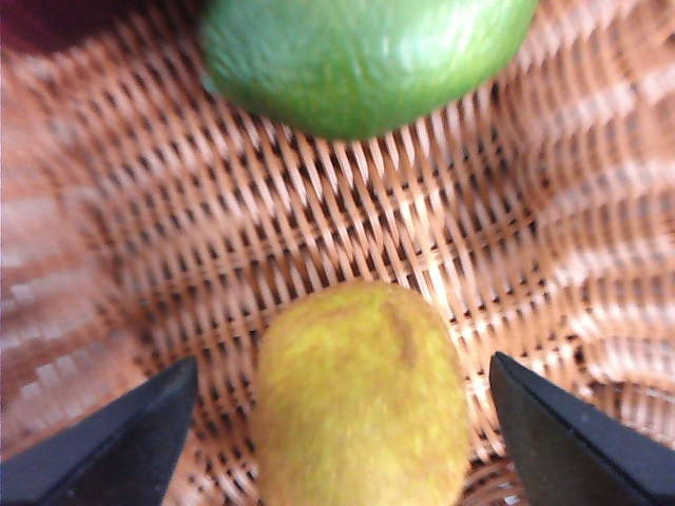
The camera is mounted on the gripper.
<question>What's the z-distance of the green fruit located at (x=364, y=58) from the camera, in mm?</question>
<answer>around 102 mm</answer>
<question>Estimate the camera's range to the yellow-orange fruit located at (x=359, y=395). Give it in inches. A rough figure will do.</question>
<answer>around 4 in</answer>
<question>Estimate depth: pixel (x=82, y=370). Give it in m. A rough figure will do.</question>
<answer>around 0.13 m</answer>
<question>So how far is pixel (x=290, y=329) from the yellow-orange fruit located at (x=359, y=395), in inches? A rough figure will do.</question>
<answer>around 1 in</answer>
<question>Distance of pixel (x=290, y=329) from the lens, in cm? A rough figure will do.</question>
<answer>around 12 cm</answer>
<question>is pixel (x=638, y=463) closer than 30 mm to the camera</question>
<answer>no</answer>
